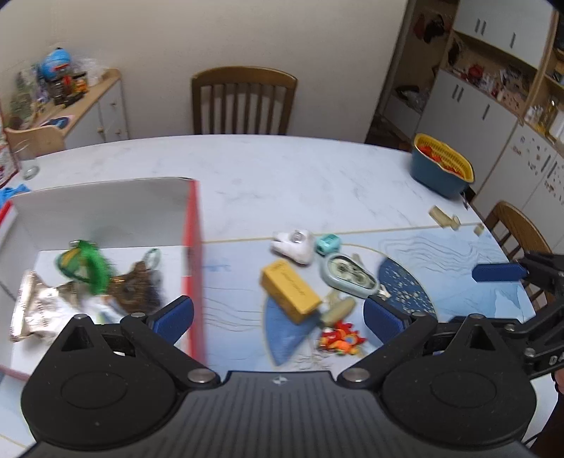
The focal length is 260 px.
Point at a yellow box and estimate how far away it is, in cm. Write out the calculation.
Position in the image: (291, 291)
Edges: (266, 265), (310, 313)
Size in pixels = sqrt((310 - 266)^2 + (313 - 265)^2) = 65 px
True size ≈ 7.4 cm
Distance = focal length * true size / size in pixels = 260 * 7.4 / 65 = 29.6 cm
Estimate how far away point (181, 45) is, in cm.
83.0
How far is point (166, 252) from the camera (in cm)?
32.6
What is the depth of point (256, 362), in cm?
25.3
